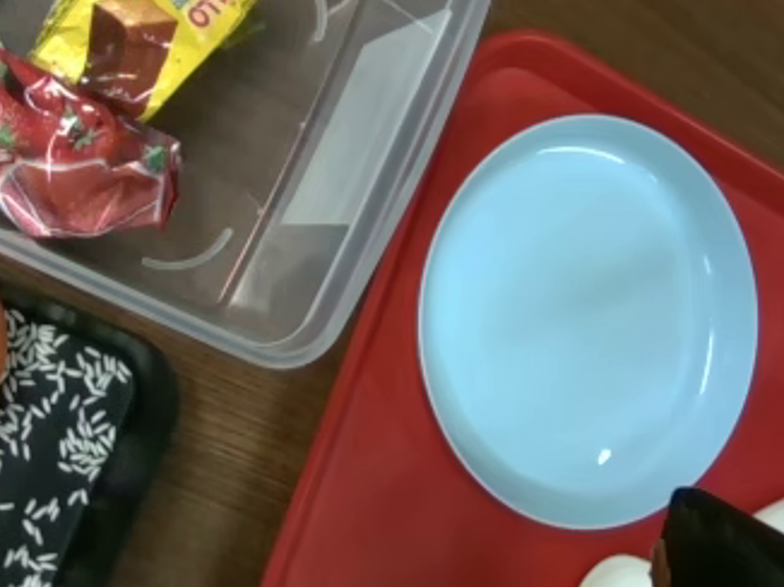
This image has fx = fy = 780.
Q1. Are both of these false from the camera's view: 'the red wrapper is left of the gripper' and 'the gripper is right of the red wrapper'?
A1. No.

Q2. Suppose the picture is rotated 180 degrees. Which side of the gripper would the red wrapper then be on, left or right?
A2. Right.

